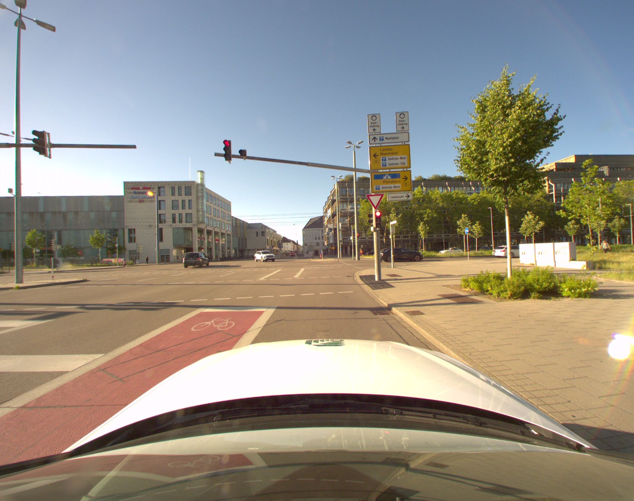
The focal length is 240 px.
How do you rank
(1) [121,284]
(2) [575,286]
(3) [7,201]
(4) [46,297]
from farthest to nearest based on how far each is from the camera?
(3) [7,201], (1) [121,284], (4) [46,297], (2) [575,286]

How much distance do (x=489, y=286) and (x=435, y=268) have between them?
30.4 ft

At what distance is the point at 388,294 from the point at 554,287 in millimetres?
4368

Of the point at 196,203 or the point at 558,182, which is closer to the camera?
the point at 196,203

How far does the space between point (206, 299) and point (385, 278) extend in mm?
8095

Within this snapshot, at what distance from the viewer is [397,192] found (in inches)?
444

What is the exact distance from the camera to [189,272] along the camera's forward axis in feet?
63.8

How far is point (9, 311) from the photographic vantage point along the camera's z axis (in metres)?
6.28

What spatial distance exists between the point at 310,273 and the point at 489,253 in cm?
2788

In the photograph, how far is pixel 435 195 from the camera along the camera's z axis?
182ft

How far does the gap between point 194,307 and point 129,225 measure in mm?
70626

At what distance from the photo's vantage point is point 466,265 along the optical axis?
17347 mm

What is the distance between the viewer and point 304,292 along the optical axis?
28.5 feet

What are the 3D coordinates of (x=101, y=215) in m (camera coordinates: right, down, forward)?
(-55.56, -8.35, 60.00)

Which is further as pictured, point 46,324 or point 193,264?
point 193,264

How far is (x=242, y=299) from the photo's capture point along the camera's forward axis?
768 centimetres

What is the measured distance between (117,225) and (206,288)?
69.3 m

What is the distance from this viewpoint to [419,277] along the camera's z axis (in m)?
11.3

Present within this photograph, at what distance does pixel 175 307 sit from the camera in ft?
21.6

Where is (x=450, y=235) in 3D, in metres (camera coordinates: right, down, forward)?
(37.71, -3.95, 69.20)

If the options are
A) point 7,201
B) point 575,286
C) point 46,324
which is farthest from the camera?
point 7,201

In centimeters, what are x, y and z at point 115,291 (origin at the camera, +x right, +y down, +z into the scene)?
(-826, 170, 953)

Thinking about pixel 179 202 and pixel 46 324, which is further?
pixel 179 202
